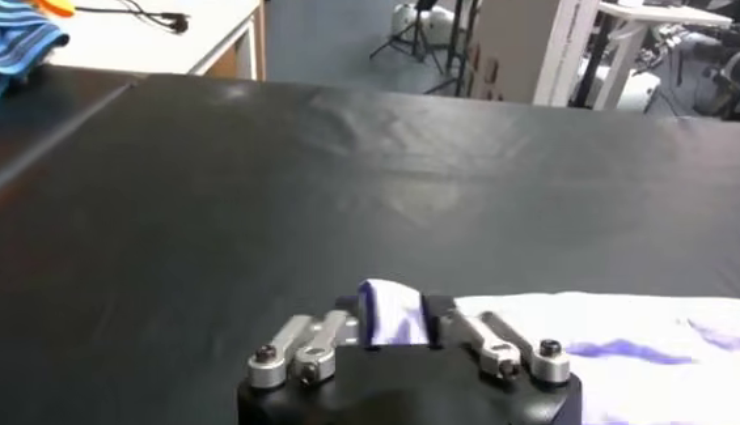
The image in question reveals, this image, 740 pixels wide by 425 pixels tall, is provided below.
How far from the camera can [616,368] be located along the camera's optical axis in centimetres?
24.2

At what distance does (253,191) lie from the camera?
1.128ft

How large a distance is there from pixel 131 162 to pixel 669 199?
0.478m

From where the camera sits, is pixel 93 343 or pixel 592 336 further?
pixel 592 336

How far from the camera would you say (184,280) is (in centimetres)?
26.3

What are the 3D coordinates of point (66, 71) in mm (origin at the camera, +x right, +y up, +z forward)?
(-361, 168, 510)

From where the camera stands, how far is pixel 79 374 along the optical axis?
0.682 ft

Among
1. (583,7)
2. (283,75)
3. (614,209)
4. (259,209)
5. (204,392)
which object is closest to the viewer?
(204,392)

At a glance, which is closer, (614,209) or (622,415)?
(622,415)

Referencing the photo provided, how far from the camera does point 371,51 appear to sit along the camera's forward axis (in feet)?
11.161

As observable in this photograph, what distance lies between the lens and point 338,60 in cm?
315.3

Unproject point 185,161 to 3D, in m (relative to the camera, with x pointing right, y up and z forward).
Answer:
(-0.159, 0.044, 0.371)

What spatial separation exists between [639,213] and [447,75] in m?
2.911

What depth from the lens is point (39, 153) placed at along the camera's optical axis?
363mm

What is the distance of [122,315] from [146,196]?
118 mm

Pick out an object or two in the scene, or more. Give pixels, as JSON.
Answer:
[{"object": "T-shirt", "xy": [394, 314]}]

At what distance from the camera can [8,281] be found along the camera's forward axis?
250 millimetres

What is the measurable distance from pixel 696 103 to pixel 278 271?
3690 millimetres
